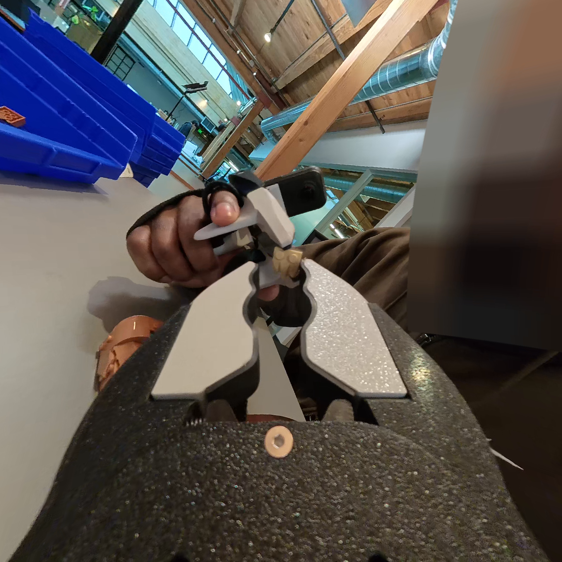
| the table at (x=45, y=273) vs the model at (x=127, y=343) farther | table |
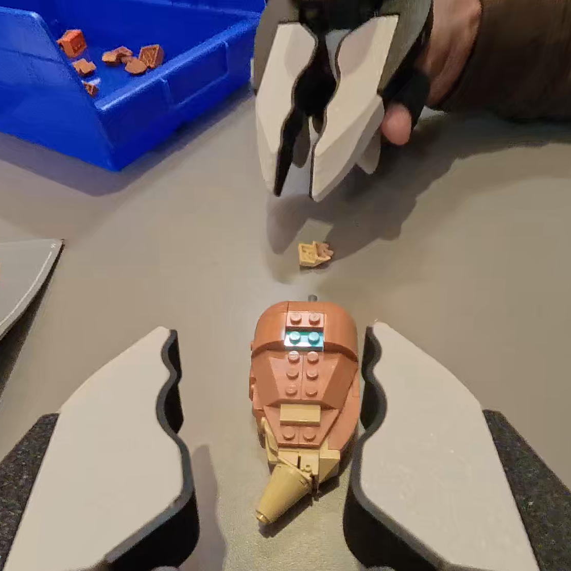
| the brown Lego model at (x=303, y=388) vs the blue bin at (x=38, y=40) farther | blue bin |
